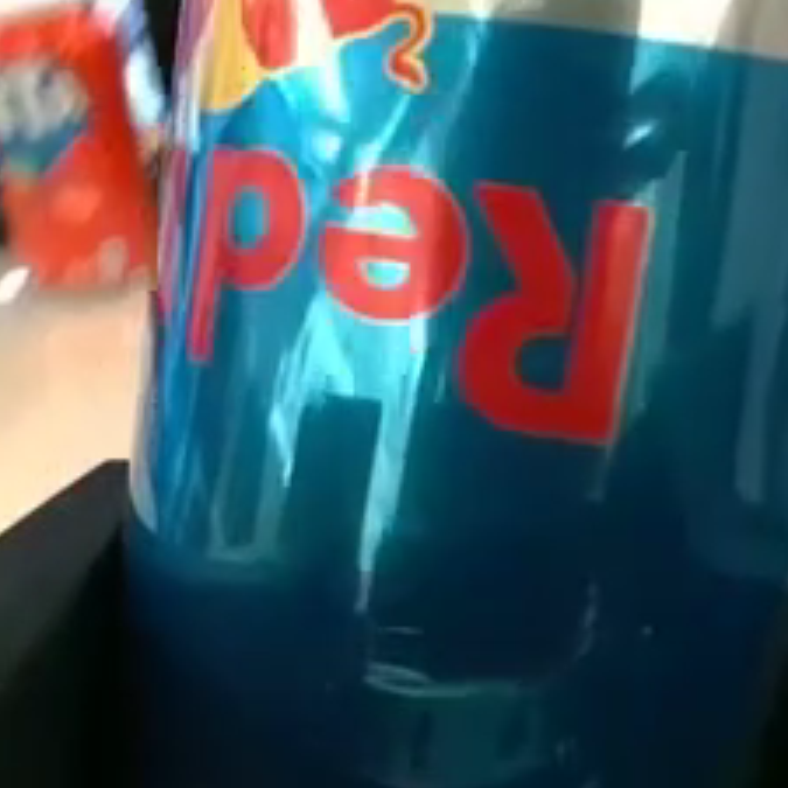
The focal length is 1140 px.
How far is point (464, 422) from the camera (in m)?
0.069
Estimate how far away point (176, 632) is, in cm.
7.9
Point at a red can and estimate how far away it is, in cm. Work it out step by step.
Position in the image: (43, 57)
Opposite edges: (36, 7), (86, 286)
Size in pixels = √((86 - 36)² + (286 - 7)²) = 283 px
Physical size ≈ 11.8 cm
Depth = focal length × physical size / size in pixels = 1140 × 11.8 / 283 = 47.5 cm
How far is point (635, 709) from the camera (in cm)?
7.1
